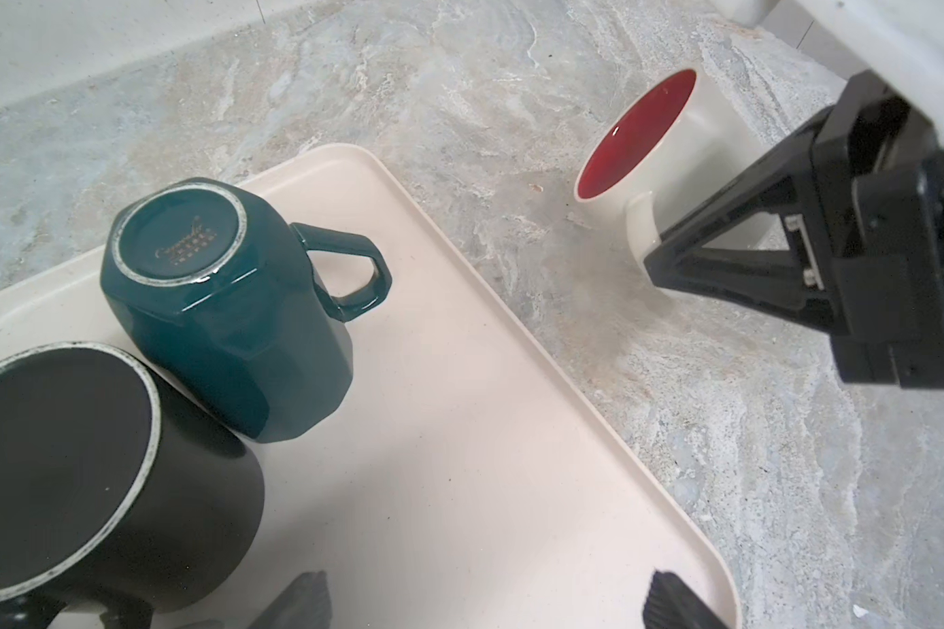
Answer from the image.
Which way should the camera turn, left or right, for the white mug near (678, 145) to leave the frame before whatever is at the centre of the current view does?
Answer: left
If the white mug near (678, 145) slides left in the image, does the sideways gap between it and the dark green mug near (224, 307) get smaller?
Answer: yes
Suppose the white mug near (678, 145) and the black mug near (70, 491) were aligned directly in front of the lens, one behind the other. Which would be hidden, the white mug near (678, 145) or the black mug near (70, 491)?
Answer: the white mug
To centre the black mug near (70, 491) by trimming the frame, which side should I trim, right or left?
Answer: right
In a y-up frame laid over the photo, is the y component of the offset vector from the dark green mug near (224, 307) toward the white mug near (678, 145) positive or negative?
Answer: positive
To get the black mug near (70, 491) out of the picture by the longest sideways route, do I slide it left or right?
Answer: right
